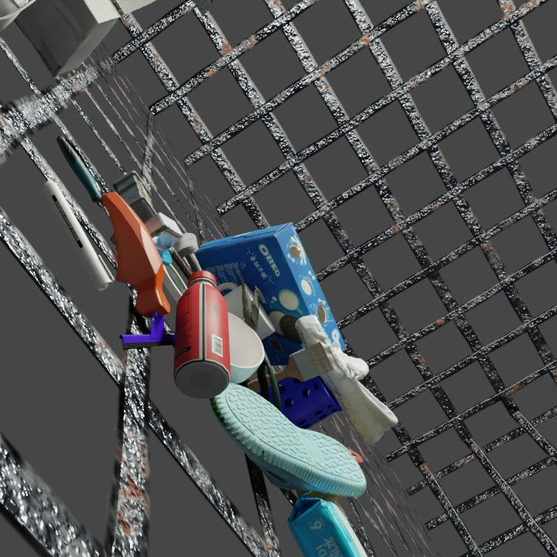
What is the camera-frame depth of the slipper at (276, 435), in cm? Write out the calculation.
Edges: (210, 401), (364, 492)
Physical size across the line of sight: about 22.1 cm
Apparent size = sqrt((364 - 210)^2 + (492 - 401)^2) = 179 px
Focal length: about 710 px
Depth = focal length * physical size / apparent size = 710 * 22.1 / 179 = 87.7 cm
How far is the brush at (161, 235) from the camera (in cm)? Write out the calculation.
Edges: (150, 217), (172, 263)
Physical size across the line of sight: about 6.7 cm
Apparent size = sqrt((172 - 150)^2 + (263 - 217)^2) = 51 px
Depth = focal length * physical size / apparent size = 710 * 6.7 / 51 = 93.3 cm
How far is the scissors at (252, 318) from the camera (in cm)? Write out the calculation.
Edges: (245, 284), (273, 403)
Physical size across the line of sight: about 16.4 cm
Apparent size = sqrt((273 - 245)^2 + (403 - 284)^2) = 122 px
Depth = focal length * physical size / apparent size = 710 * 16.4 / 122 = 95.4 cm
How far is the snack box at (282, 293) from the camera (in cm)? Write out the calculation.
Edges: (230, 236), (285, 364)
Physical size across the line of sight: about 23.7 cm
Apparent size = sqrt((285 - 230)^2 + (364 - 236)^2) = 139 px
Depth = focal length * physical size / apparent size = 710 * 23.7 / 139 = 121.1 cm
